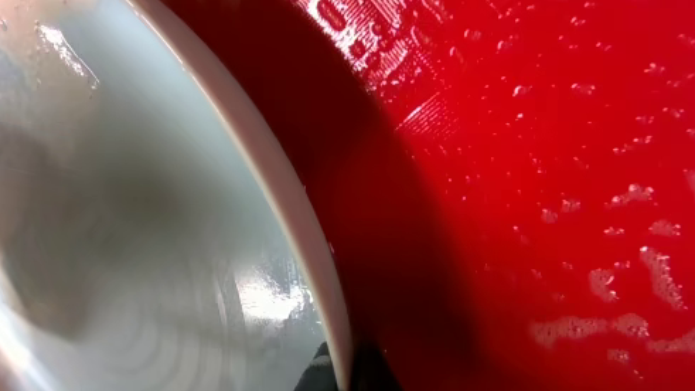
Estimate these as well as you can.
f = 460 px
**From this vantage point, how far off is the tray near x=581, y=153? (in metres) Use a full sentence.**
The camera is separated from the tray near x=581, y=153 by 0.067 metres.

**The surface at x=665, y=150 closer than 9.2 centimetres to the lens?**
Yep

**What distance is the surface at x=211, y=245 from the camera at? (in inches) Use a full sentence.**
The surface at x=211, y=245 has a depth from the camera of 4.1 inches.

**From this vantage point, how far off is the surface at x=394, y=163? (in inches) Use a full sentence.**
The depth of the surface at x=394, y=163 is 3.2 inches.

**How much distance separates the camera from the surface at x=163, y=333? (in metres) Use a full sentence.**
The camera is separated from the surface at x=163, y=333 by 0.122 metres.

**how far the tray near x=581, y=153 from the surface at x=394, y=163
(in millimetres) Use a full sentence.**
The Euclidean distance from the tray near x=581, y=153 to the surface at x=394, y=163 measures 30 millimetres.

